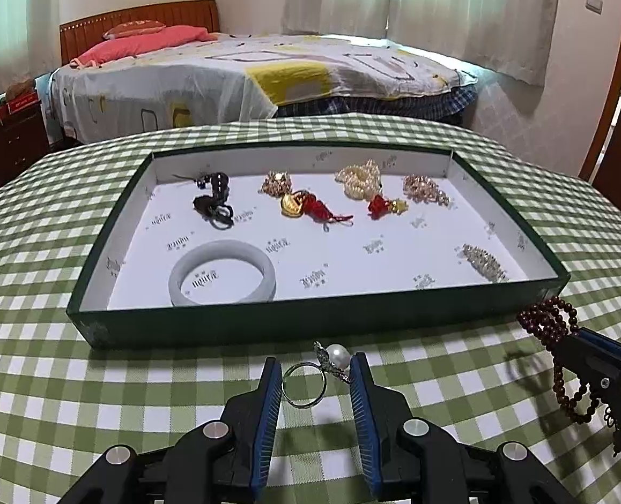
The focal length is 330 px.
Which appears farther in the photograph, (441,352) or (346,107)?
(346,107)

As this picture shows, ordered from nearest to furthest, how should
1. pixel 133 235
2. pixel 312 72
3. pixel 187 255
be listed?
pixel 187 255, pixel 133 235, pixel 312 72

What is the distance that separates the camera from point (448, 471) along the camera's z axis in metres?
0.056

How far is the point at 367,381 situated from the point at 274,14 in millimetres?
2607

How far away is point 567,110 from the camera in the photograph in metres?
1.160

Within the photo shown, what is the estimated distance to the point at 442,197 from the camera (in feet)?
1.008

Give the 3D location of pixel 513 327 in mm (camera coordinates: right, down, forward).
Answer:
(141, 49, 192)

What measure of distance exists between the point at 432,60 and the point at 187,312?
1718 mm

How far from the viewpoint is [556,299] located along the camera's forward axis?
0.150 m

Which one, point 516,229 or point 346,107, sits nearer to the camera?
point 516,229

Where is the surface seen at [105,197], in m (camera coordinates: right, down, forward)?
(-0.215, -0.062, 0.296)

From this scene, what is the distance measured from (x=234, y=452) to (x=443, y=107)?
4.960 feet

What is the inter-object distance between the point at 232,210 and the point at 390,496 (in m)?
0.229

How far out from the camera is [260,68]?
55.5 cm

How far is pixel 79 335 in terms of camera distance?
167mm

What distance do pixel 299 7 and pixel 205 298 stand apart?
2248 millimetres

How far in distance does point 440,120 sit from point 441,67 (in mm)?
302

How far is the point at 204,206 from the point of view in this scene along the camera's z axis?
0.263 meters

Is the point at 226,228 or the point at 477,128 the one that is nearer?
the point at 226,228

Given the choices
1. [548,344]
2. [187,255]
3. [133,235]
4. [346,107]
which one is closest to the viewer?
[548,344]

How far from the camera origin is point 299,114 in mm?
652

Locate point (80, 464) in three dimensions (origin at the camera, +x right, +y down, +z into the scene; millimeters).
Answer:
(-116, 101, 107)

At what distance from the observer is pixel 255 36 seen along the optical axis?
1.920 metres
